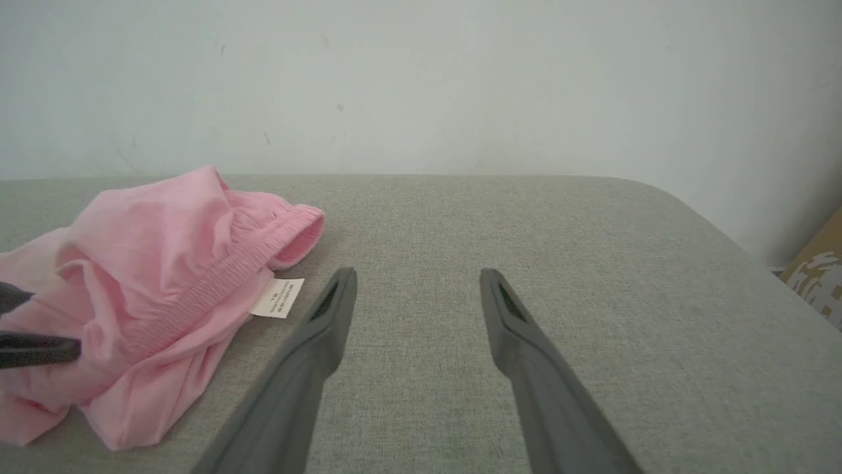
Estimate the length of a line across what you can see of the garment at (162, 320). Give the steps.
Actual span ≈ 13.9 cm
Edges: (162, 181), (162, 436)
Span in the image = 436 − 181 = 255 px
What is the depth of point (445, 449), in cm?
14.6
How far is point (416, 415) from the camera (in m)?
0.16
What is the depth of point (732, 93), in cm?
47.2
